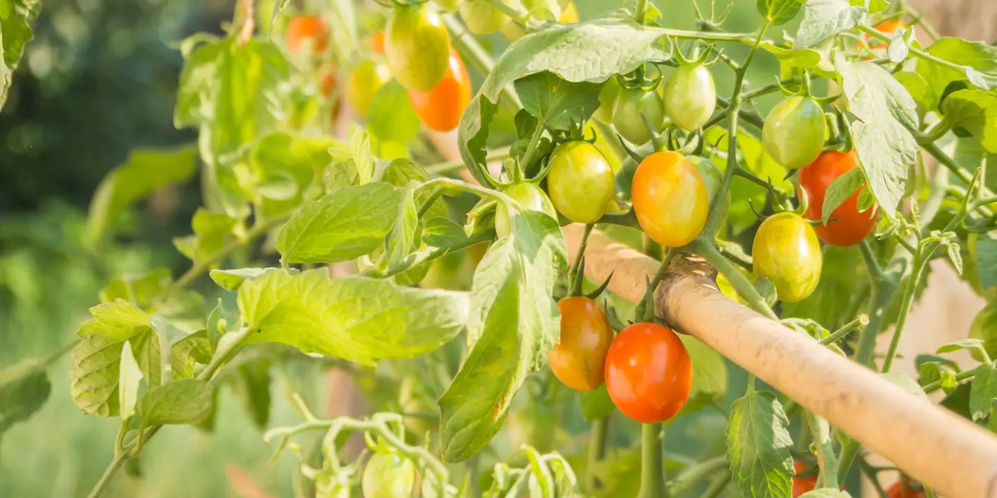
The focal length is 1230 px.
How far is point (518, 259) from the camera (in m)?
0.445
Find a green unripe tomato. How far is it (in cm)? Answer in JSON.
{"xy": [788, 255], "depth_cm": 48.6}
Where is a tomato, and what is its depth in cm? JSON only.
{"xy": [648, 373], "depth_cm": 50.0}
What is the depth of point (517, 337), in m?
0.442
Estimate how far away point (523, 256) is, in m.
0.446
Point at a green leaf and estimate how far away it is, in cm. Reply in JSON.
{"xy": [503, 330], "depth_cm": 44.5}
